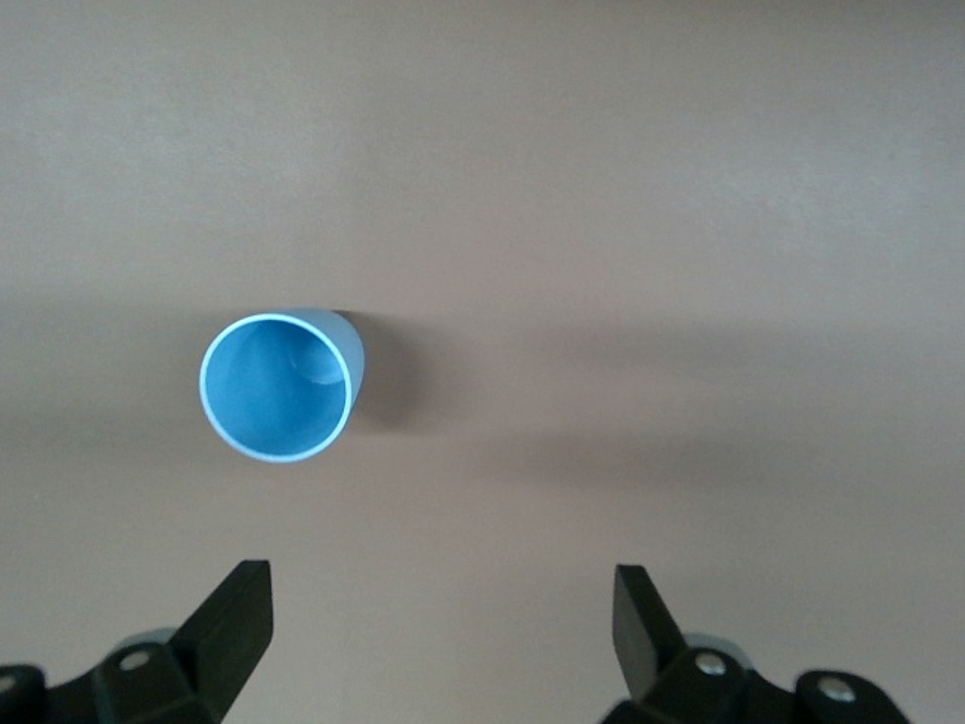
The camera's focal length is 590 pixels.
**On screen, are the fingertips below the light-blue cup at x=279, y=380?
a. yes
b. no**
a

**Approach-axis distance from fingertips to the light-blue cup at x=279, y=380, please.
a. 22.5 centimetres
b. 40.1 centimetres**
a

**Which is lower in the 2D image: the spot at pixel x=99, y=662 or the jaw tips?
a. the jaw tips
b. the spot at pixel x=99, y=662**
b

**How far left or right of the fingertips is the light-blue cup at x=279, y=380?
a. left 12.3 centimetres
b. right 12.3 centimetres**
a

